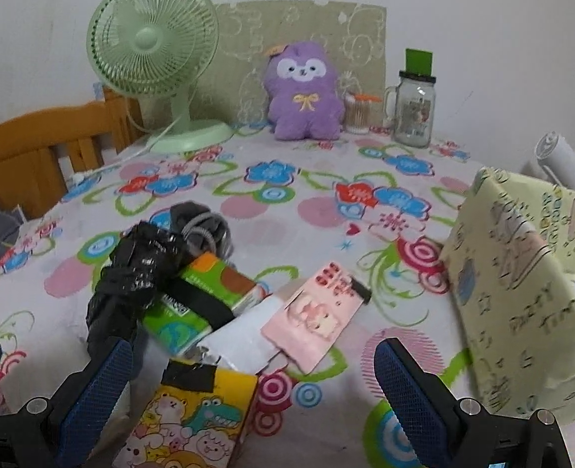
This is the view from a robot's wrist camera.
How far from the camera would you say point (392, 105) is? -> approx. 627 mm
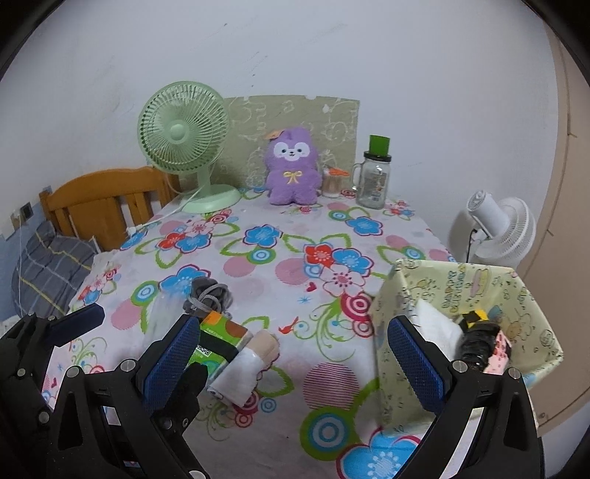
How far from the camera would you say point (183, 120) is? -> approx. 365 mm
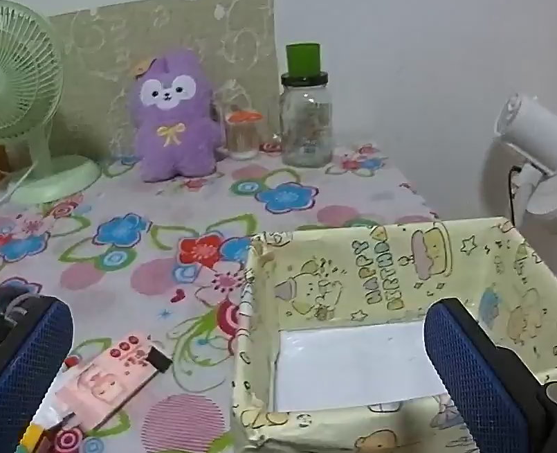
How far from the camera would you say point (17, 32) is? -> approx. 452 mm
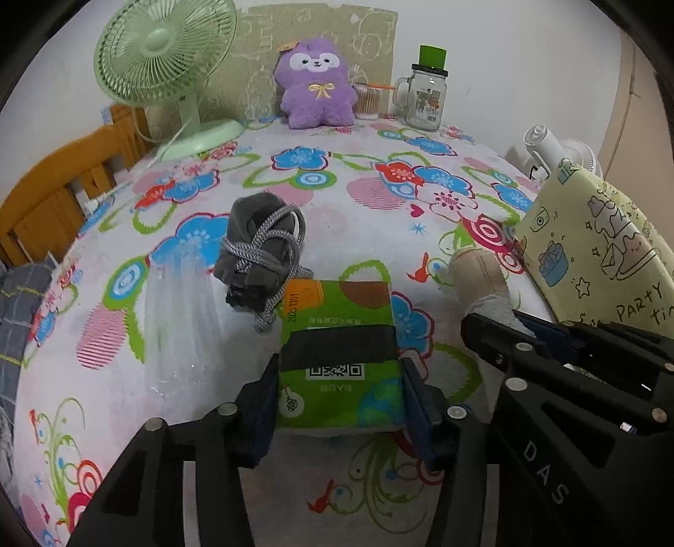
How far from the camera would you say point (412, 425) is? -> approx. 85 mm
